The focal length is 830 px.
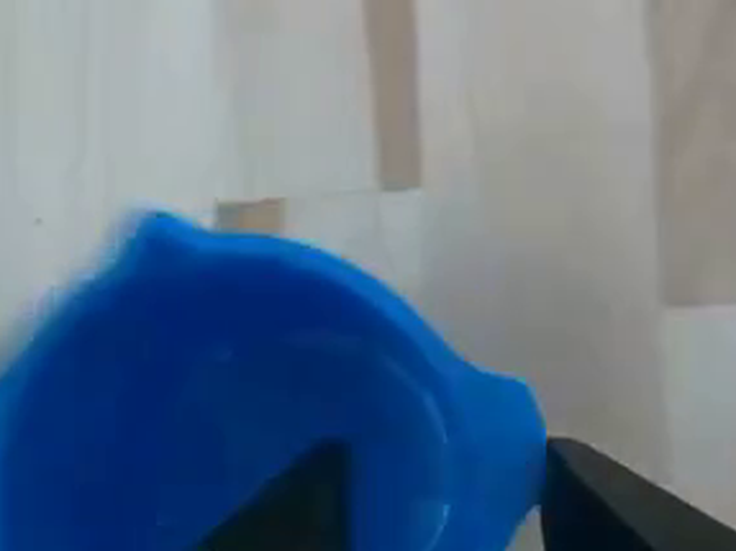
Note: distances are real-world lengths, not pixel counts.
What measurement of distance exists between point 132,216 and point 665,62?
0.343ft

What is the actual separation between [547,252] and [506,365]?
21 mm

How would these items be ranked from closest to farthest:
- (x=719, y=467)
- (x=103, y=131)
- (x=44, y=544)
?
(x=44, y=544)
(x=719, y=467)
(x=103, y=131)

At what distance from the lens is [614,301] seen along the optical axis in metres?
0.145

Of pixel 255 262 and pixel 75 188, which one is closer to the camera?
pixel 255 262

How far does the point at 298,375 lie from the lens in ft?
0.395

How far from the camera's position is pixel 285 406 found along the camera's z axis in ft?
0.396

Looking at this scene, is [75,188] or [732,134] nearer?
[732,134]

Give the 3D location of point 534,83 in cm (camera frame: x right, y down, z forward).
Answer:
(3.0, -3.4, 15.2)

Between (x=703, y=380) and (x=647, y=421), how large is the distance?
12 millimetres

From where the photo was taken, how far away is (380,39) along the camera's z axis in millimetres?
160

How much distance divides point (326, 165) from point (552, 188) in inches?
1.66

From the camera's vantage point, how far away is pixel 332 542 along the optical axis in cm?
8.3

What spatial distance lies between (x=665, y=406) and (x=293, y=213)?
0.076 m

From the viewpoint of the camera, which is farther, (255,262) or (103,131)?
(103,131)

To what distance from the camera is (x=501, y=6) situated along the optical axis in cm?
15.5

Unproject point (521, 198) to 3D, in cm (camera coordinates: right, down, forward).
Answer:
(2.8, -1.4, 15.1)

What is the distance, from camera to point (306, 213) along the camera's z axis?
0.159m

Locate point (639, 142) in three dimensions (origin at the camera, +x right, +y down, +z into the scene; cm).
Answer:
(4.8, -2.3, 14.7)

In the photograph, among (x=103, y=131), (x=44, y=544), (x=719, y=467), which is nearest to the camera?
(x=44, y=544)

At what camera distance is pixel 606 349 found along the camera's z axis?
145 millimetres

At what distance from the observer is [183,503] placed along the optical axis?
120 mm

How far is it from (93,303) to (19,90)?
8.9 cm
